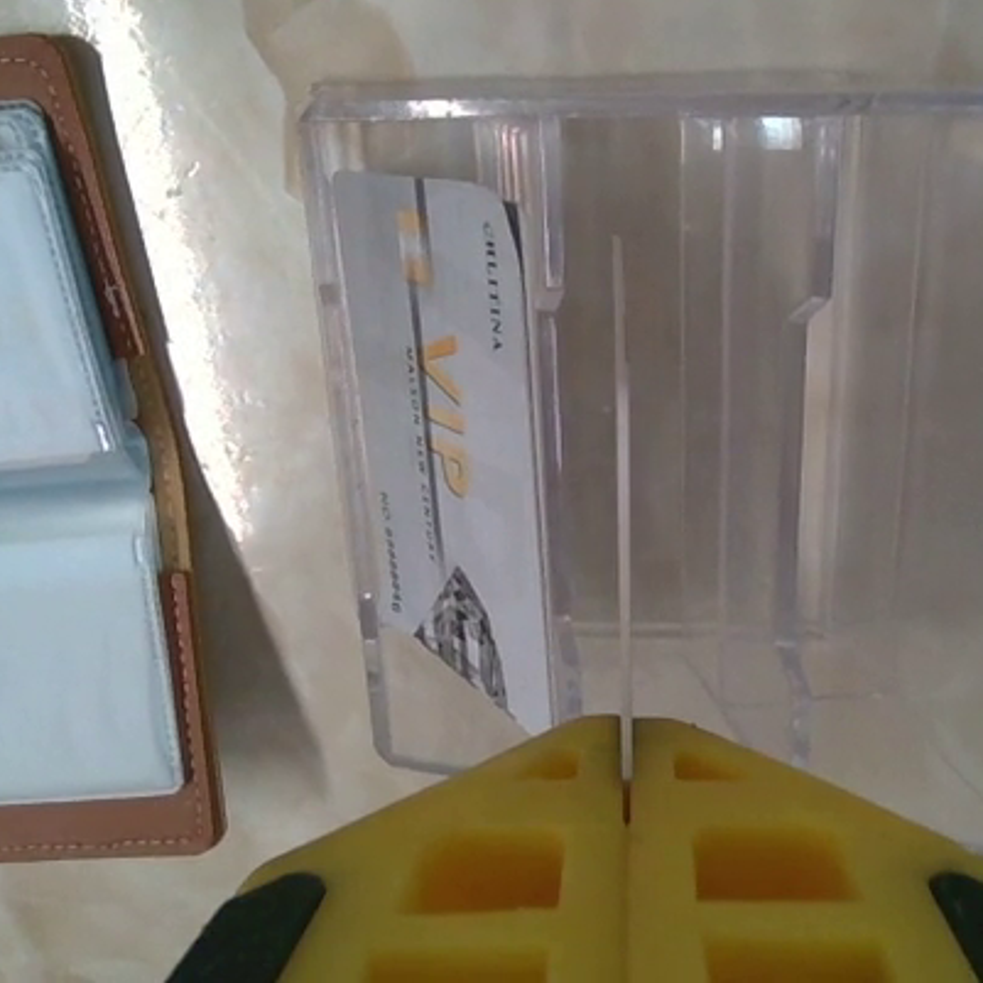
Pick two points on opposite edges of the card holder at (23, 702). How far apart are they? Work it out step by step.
Physical size ≈ 16.0 cm
Opposite edges: (1, 40), (32, 856)
Size in the image = √((32 − 1)² + (856 − 40)²) = 817 px
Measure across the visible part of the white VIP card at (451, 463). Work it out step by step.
Physical size ≈ 8.3 cm
Opposite edges: (421, 181), (476, 685)
Size in the image = √((476 − 421)² + (685 − 181)²) = 507 px
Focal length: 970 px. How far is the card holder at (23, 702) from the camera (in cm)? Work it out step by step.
Depth = focal length × physical size ÷ size in the image = 970 × 16.0 ÷ 817 = 19.0 cm
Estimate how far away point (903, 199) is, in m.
0.167
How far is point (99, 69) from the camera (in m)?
0.167
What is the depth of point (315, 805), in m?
0.217
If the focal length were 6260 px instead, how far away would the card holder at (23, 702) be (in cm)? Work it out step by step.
Depth = focal length × physical size ÷ size in the image = 6260 × 16.0 ÷ 817 = 122.6 cm
